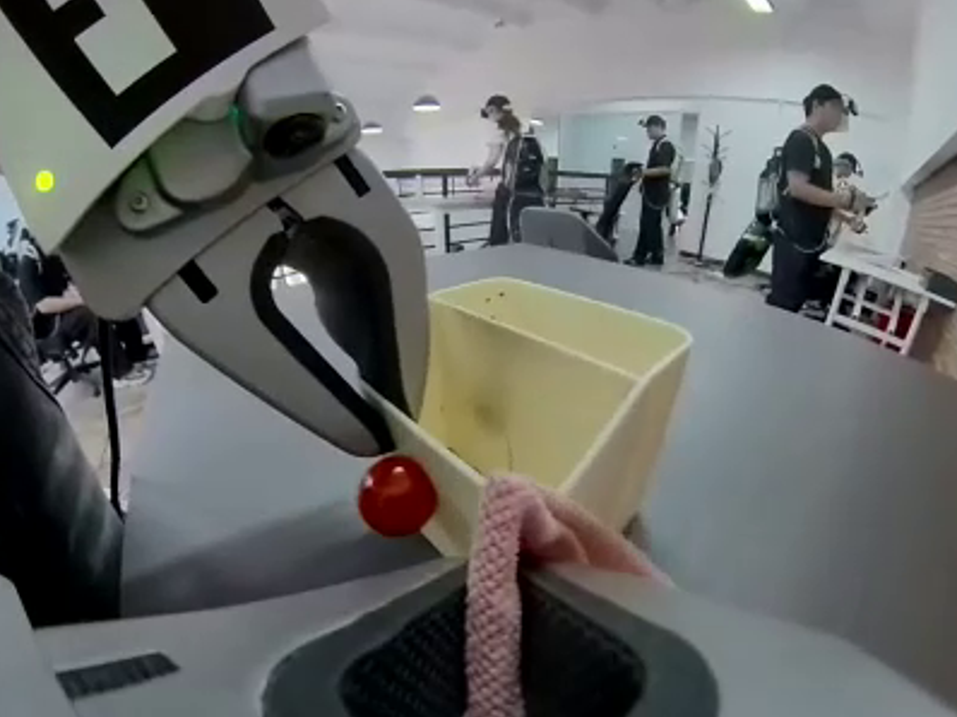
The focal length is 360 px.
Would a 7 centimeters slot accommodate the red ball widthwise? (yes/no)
yes
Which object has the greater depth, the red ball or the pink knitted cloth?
the red ball
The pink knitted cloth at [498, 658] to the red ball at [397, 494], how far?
~6.3 centimeters
